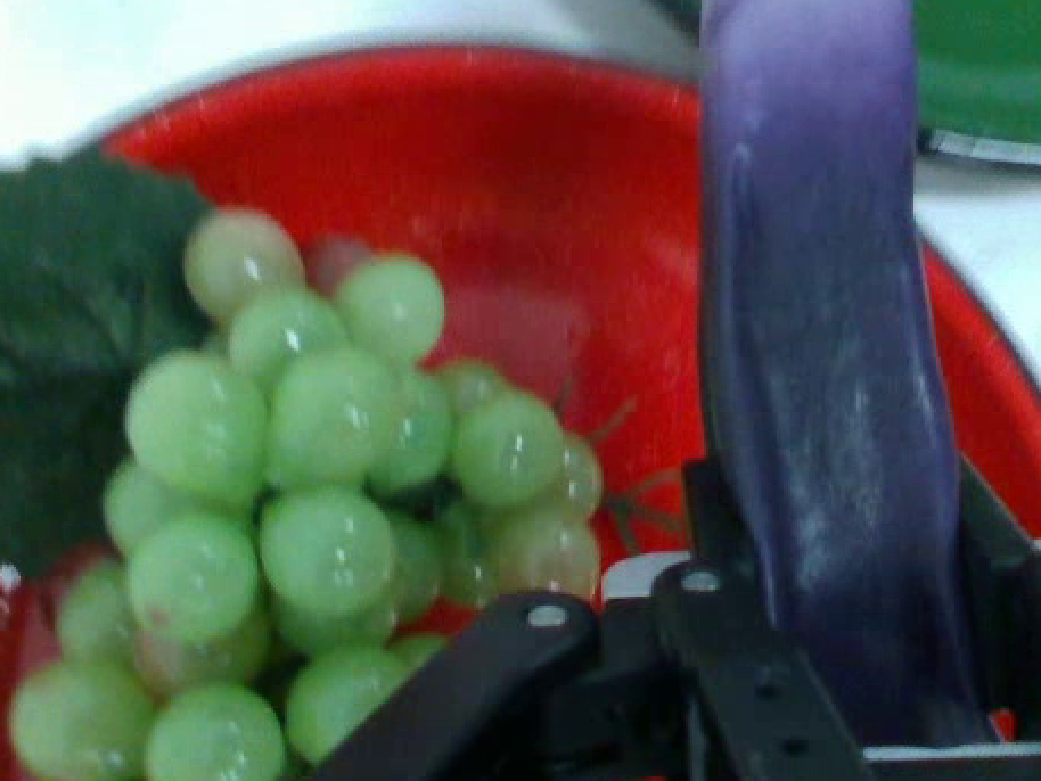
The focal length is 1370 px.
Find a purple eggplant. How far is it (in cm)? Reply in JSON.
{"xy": [818, 354], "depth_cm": 17.2}
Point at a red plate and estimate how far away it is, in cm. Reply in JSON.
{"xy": [543, 196], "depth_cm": 28.4}
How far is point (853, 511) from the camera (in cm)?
16.7
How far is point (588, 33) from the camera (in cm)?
30.2
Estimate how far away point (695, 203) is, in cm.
28.2
